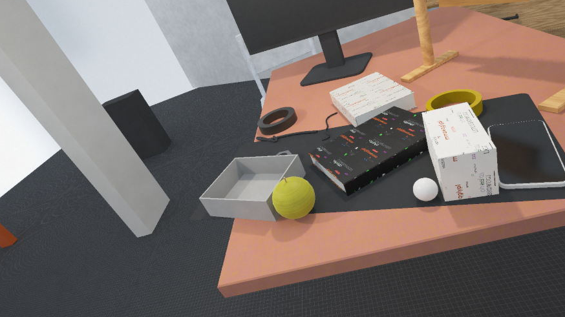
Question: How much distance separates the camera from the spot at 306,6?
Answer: 98.9 cm

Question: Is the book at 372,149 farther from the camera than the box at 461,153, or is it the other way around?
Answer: the book

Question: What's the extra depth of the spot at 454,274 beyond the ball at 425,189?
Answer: 67.4 cm

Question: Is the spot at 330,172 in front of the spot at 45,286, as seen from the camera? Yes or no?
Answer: yes

